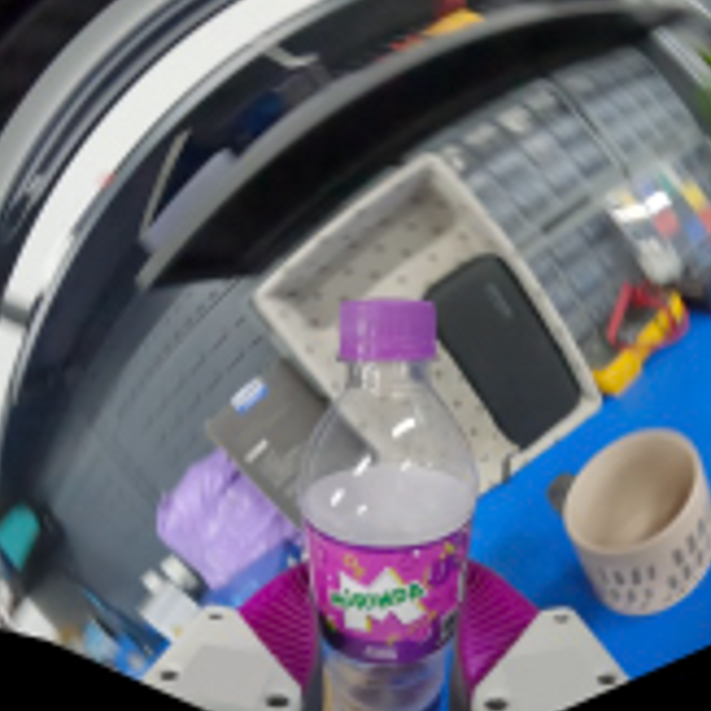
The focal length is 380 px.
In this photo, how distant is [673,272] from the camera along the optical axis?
366mm

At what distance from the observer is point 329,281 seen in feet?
1.533

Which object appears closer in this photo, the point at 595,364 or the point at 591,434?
the point at 591,434

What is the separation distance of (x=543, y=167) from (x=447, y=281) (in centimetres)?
24.9

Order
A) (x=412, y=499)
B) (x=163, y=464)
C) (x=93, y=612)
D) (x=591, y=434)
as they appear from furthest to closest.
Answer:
1. (x=93, y=612)
2. (x=163, y=464)
3. (x=591, y=434)
4. (x=412, y=499)

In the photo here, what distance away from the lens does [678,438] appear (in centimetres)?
16.2

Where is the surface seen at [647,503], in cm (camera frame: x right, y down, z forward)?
(20.6, 9.9, 19.5)

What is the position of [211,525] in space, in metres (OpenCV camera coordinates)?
(-0.211, 0.235, 0.480)

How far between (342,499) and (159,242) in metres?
0.441

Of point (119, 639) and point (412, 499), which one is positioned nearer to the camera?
point (412, 499)

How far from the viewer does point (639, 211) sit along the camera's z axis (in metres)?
0.377

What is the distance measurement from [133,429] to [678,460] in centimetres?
93.7

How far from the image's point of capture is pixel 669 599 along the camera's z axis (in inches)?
5.00

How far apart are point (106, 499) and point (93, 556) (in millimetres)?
334

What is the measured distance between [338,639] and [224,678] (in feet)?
0.170

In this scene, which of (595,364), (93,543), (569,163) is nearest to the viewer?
(595,364)

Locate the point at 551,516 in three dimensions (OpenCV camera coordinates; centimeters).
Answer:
(18.5, 14.9, 30.3)

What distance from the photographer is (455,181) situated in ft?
1.166

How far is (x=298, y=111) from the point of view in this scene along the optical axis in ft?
1.356

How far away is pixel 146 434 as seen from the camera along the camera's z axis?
75.9 centimetres

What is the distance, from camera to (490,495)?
0.407 m

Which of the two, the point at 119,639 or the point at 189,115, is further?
the point at 119,639

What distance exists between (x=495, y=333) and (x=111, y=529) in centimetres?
111.2
